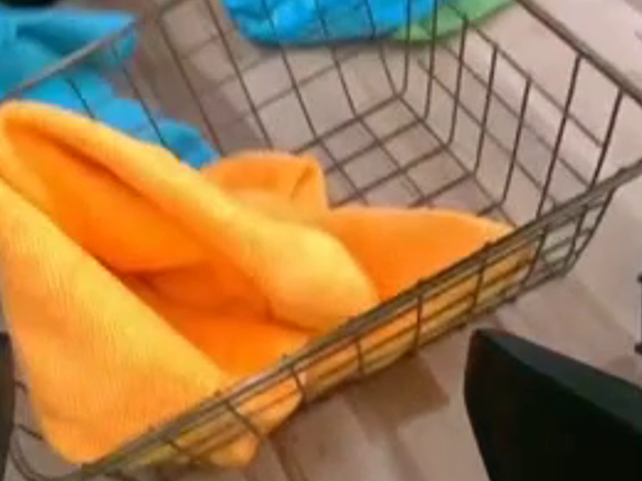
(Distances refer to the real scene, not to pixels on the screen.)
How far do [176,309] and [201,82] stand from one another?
22.0 centimetres

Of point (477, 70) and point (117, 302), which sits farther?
point (477, 70)

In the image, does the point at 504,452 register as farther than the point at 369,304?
No

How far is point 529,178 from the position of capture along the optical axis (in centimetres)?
46.4

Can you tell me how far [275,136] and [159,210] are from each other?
6.78 inches

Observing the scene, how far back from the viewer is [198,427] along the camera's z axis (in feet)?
1.090

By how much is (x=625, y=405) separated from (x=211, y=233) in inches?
11.02

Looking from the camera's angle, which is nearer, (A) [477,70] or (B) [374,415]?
(B) [374,415]

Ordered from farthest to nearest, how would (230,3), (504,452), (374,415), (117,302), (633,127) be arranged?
(230,3), (633,127), (374,415), (117,302), (504,452)

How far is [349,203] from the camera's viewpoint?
1.567 ft

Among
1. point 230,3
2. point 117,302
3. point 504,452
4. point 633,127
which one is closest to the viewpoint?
point 504,452

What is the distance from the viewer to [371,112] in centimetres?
50.9

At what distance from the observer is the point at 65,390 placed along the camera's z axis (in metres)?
0.315

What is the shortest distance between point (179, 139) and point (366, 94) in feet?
0.402

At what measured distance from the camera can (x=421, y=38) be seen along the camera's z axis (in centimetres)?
52.9

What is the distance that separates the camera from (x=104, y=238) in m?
0.357

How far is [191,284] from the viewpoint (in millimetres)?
380

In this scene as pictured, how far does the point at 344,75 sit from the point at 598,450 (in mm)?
463

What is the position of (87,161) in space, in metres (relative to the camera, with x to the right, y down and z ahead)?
(-0.104, -0.035, 0.342)

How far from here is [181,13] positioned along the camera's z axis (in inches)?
23.42

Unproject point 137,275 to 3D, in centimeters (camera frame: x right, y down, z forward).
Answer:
(-9.0, 1.7, 38.0)

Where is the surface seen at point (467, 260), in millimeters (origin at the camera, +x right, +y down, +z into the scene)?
(53, 7, 312)

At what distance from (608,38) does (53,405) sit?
1.263 feet
